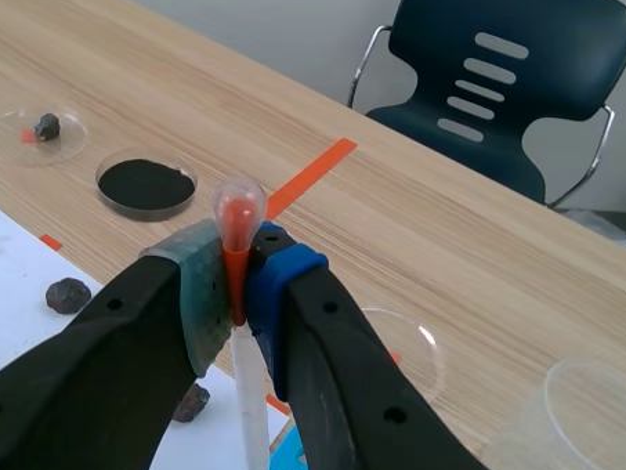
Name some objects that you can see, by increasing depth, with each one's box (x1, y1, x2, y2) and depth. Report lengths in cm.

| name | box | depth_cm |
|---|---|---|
| dark rock | [173, 383, 210, 423] | 33.6 |
| dark rock | [46, 278, 91, 315] | 37.1 |
| petri dish | [362, 307, 445, 402] | 42.0 |
| black powder | [98, 159, 195, 210] | 48.6 |
| petri dish | [95, 148, 198, 221] | 48.9 |
| dark rock | [35, 113, 61, 141] | 50.3 |

